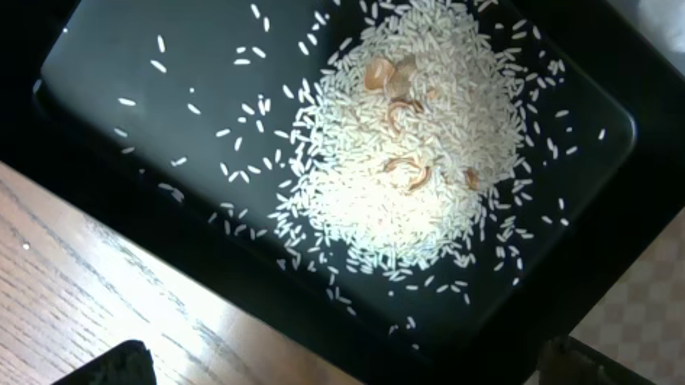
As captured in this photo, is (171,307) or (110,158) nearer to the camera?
(110,158)

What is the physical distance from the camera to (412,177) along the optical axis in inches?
9.06

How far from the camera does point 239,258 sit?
230 mm

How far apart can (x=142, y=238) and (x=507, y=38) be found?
0.186m

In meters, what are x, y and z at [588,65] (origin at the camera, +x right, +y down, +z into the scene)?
(0.117, -0.060, 0.222)

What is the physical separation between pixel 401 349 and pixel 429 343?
1.6cm

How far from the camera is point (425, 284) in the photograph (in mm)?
248

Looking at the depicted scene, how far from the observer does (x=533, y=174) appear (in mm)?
238

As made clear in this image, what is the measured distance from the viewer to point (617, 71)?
21.4cm

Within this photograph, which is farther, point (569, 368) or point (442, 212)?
point (442, 212)

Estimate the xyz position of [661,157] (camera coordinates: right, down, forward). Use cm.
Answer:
(15.4, -1.7, 22.5)

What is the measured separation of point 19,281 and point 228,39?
159mm

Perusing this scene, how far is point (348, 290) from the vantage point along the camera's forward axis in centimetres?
24.5

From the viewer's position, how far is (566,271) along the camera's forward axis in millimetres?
238

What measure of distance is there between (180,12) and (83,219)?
0.109 metres

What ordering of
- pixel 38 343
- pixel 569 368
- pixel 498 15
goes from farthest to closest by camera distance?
1. pixel 38 343
2. pixel 498 15
3. pixel 569 368

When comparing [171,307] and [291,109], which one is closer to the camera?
[291,109]

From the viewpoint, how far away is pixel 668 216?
0.681ft

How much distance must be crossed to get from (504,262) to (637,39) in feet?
0.396

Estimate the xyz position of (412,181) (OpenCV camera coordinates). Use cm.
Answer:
(3.4, -0.5, 23.1)

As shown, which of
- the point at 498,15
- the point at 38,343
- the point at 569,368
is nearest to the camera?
the point at 569,368

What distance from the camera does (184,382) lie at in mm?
254

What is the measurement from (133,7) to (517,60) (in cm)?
17.5
